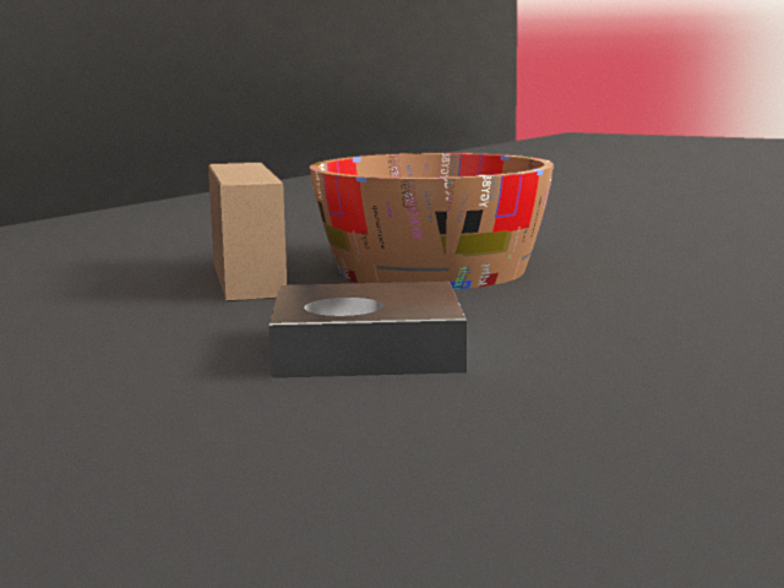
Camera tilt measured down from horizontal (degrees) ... 13
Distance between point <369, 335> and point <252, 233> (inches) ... 5.7
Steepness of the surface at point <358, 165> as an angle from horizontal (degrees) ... 83
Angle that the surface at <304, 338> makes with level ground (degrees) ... 90
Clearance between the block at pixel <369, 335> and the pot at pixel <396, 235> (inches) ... 2.7
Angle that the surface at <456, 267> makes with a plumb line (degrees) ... 17
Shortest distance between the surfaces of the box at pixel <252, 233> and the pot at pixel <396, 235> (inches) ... 0.8
